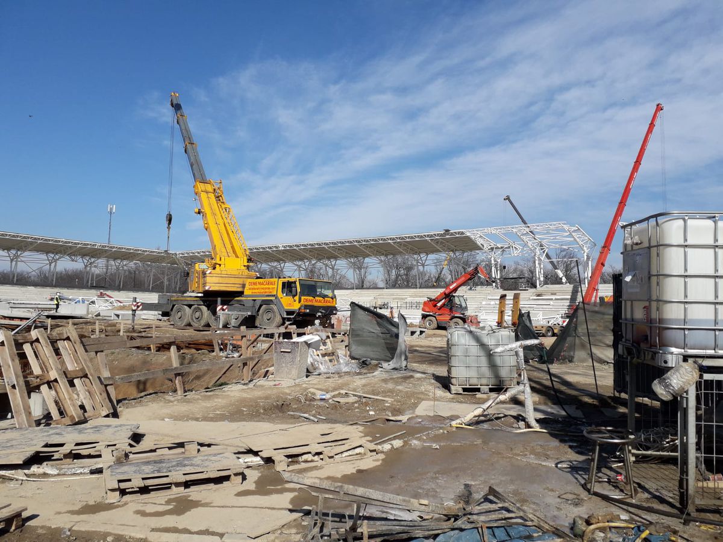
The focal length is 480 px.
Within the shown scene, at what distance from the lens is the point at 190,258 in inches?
2239

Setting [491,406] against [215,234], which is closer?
[491,406]

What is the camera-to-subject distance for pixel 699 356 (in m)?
4.86

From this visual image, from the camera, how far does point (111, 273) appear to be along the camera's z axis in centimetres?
5603

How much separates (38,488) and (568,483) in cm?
569

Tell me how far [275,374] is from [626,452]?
28.7 ft

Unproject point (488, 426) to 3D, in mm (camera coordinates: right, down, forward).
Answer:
(2114, 2574, 8000)

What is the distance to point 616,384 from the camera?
7.63 meters

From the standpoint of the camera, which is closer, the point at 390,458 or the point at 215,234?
the point at 390,458

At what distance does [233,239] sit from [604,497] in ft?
76.4

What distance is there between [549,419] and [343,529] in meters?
5.69

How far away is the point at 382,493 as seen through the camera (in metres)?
4.55

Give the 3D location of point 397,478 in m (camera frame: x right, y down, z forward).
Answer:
(0.42, 2.41, 5.61)

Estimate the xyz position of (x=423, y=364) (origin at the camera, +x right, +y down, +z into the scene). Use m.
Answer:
(2.01, 3.00, 15.55)

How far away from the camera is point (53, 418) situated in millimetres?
7172

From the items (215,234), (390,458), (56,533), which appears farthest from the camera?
(215,234)

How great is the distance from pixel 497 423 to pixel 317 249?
42363mm

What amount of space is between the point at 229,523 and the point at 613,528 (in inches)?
133

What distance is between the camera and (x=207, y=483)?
525 cm

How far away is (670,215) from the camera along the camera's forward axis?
5.02m

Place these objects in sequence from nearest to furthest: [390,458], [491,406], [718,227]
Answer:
1. [718,227]
2. [390,458]
3. [491,406]

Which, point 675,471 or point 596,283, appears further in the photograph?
point 596,283

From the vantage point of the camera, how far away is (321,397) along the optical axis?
32.6ft
